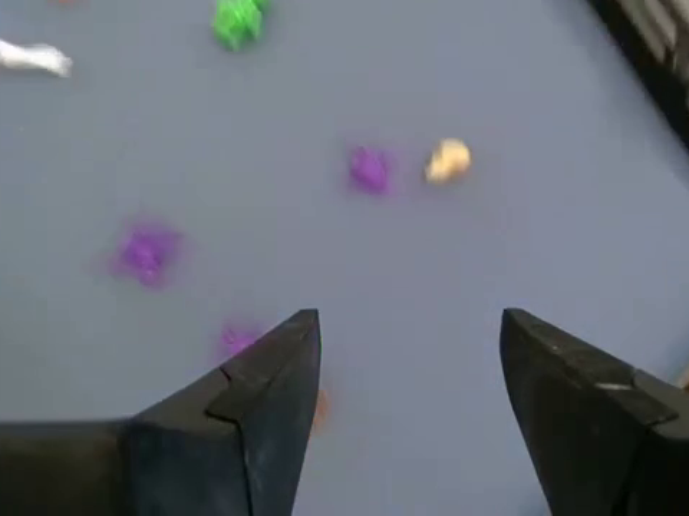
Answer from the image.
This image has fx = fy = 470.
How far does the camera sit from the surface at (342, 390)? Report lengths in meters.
about 0.21 m

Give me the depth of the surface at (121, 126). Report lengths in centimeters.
about 21 cm

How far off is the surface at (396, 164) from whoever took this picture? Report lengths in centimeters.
about 23 cm

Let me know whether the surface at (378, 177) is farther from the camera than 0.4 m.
no

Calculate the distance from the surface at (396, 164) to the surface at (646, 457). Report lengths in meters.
about 0.19 m

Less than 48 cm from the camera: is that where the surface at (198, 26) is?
yes

